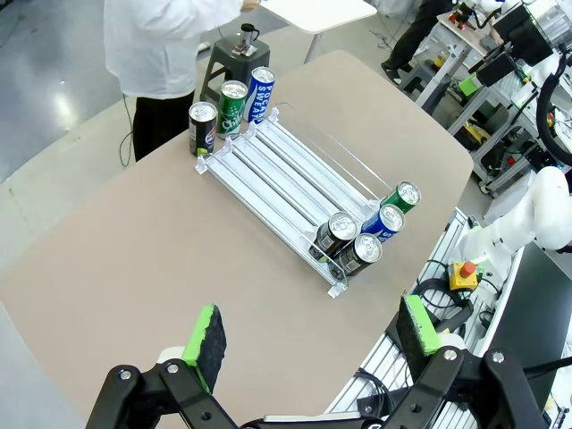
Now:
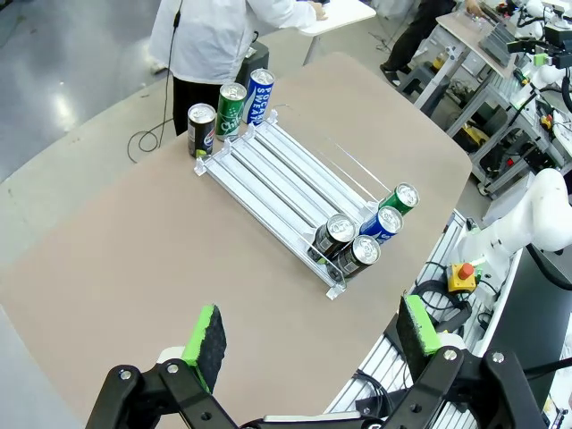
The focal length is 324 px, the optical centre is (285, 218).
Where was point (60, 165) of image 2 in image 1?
[61, 164]
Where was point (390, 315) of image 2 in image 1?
[390, 314]
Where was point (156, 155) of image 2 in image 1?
[157, 154]
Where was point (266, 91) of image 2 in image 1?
[267, 89]
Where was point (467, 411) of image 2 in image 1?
[468, 411]
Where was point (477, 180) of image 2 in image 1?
[479, 179]
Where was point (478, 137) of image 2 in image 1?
[480, 135]
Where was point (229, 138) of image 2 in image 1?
[230, 137]
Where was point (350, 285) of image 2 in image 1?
[352, 283]
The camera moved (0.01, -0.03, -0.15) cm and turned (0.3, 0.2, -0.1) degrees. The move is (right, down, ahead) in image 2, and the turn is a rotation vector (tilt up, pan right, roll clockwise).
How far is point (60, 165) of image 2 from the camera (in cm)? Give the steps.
Match in image 1: (61, 164)
Lens distortion: too large to triangulate
Depth ≈ 142.9 cm
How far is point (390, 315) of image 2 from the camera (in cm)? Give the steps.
Match in image 1: (390, 314)
Lens distortion: too large to triangulate
Depth ≈ 61.8 cm
